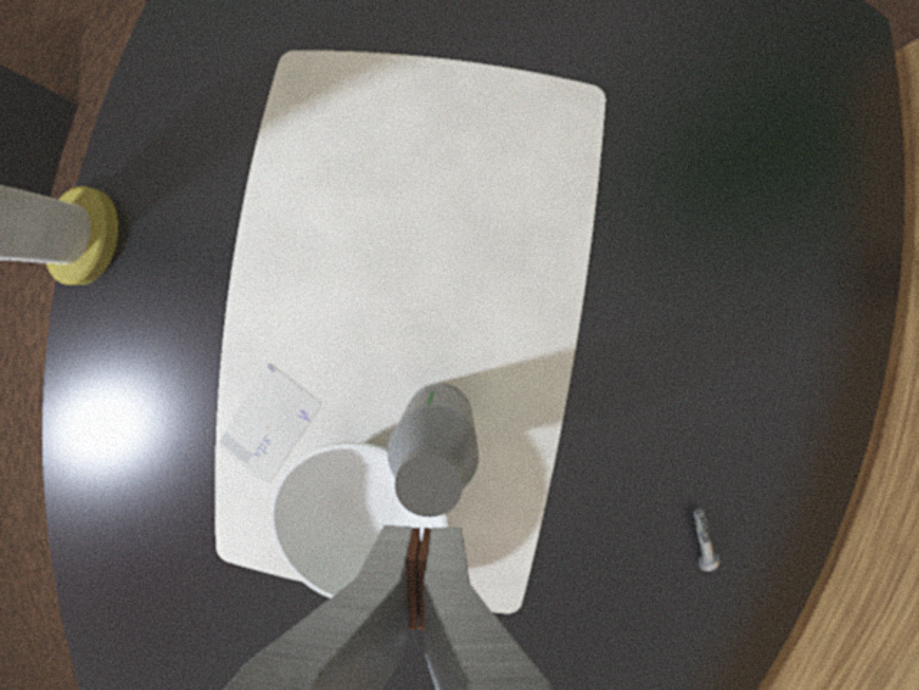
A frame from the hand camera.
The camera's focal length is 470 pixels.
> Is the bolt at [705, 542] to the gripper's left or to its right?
Right.
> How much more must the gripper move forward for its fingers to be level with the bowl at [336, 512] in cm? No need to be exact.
About 22 centimeters.
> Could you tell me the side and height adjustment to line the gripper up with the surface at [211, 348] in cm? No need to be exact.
Left by 19 centimeters, up by 4 centimeters.
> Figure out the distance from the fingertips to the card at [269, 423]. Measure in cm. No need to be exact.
About 26 centimeters.
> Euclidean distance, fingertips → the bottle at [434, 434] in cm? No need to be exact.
About 10 centimeters.
